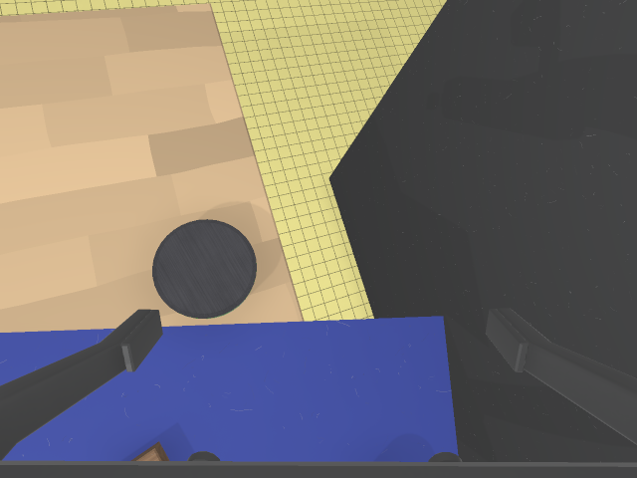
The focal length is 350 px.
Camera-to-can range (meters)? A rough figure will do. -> About 0.30 meters from the camera.
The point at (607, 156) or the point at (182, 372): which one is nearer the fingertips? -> It would be the point at (182, 372).
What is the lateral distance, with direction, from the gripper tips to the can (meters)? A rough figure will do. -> Roughly 0.10 meters left.
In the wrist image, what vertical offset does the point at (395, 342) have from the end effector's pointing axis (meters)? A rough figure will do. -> Offset is 0.15 meters down.
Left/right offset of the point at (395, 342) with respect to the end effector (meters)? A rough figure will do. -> Approximately 0.07 meters right.
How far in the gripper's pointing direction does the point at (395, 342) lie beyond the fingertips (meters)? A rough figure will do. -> 0.20 meters.
